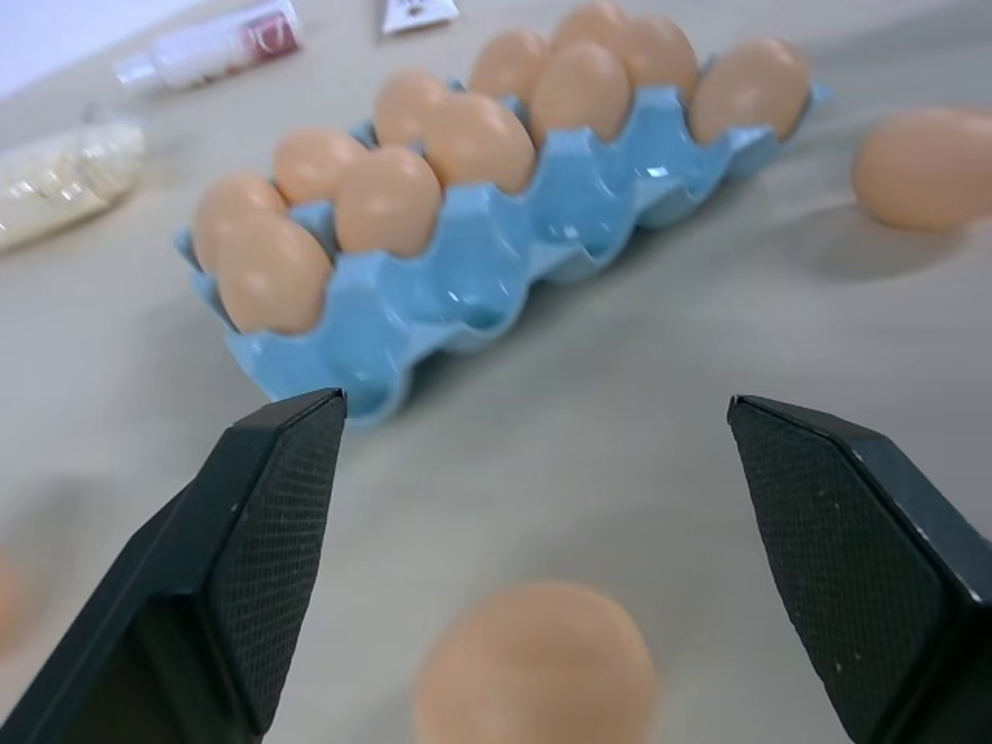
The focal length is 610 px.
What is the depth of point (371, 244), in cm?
21.3
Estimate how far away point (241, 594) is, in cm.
6.2
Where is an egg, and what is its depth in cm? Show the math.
Location: (755, 86)
Opposite edges: (696, 93), (808, 86)
Apparent size = √((808 - 696)² + (93 - 86)²) = 112 px
Physical size ≈ 4.1 cm
Distance from the camera = focal length · physical size / apparent size = 610 · 4.1 / 112 = 22.3 cm
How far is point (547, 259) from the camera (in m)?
0.214
